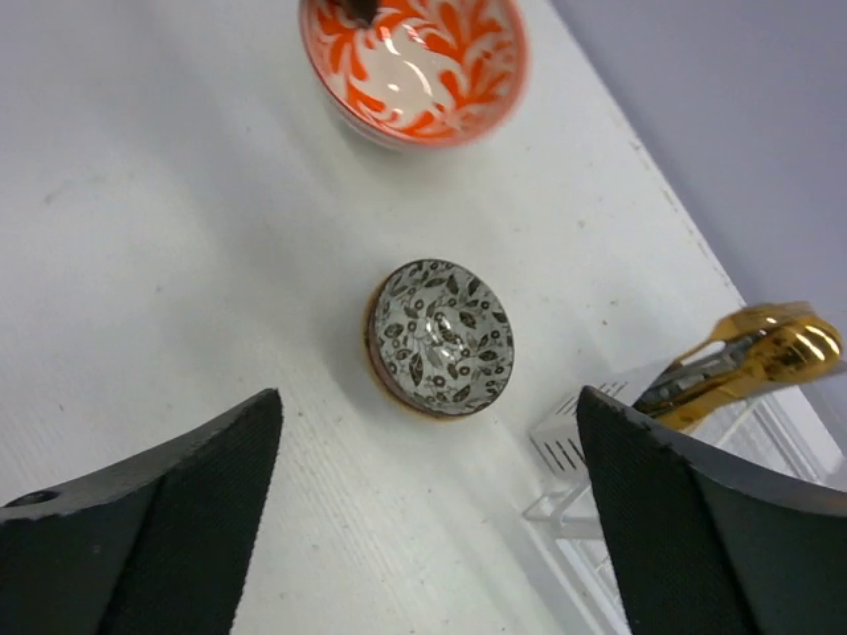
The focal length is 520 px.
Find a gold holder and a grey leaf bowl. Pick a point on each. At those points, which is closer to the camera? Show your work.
Gold holder: pixel (755, 355), depth ≈ 35.1 cm
Grey leaf bowl: pixel (441, 334), depth ≈ 42.6 cm
Compare the depths: 35.1 < 42.6
Closer to the camera: gold holder
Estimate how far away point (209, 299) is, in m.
0.384
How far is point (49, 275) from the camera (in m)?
0.349
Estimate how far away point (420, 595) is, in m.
0.382
